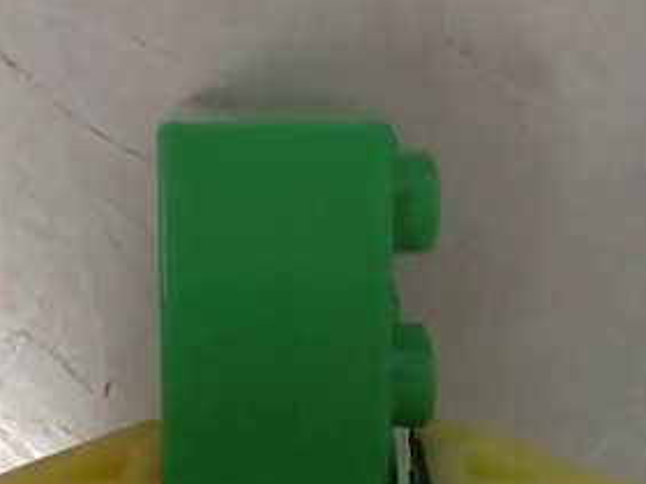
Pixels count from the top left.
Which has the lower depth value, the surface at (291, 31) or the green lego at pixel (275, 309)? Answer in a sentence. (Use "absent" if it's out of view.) The green lego at pixel (275, 309) is nearer the lens.
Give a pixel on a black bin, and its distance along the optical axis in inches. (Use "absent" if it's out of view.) absent
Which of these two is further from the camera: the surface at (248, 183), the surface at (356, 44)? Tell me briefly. Farther: the surface at (356, 44)
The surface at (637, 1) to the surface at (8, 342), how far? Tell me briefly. roughly 3.3 inches
